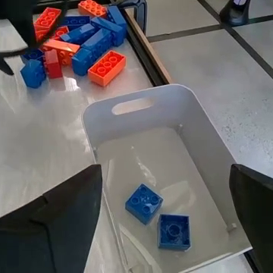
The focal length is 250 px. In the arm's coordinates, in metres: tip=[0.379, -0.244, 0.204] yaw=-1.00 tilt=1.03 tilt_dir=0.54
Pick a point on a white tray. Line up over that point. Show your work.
White tray: pixel (159, 113)
Going straight down, the gripper lands at: (138, 266)
Error right in the image ≈ 0.023 m
Error up in the image ≈ 0.175 m
Image right, in the arm's axes = (cos(yaw), sin(yaw)) = (cos(-1.00), sin(-1.00)) = (0.540, -0.841)
Image up, in the arm's axes = (-sin(yaw), cos(yaw)) = (0.841, 0.540)
Move = error right × image right + error up × image up = 0.023 × (0.540, -0.841) + 0.175 × (0.841, 0.540) = (0.160, 0.075) m
Goal = tip + move = (0.379, -0.244) + (0.160, 0.075) = (0.539, -0.169) m
Length of the move = √(0.160² + 0.075²) = 0.177 m
Lined up before the move (within 0.02 m)? 0.177 ≥ 0.02, so no
